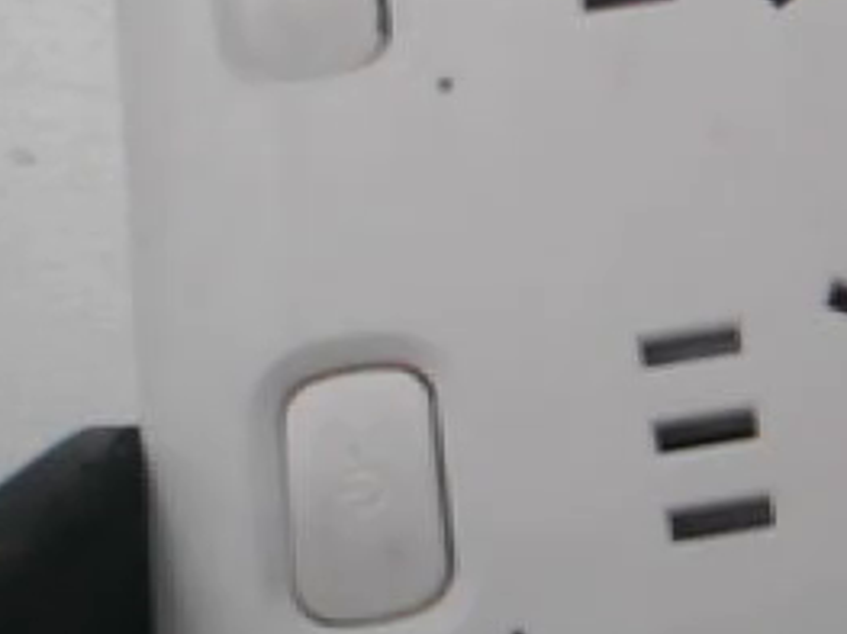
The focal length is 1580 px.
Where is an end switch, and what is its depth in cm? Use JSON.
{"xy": [368, 494], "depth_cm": 10.9}
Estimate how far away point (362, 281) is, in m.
0.11
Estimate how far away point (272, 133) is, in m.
0.12
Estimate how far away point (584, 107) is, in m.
0.12
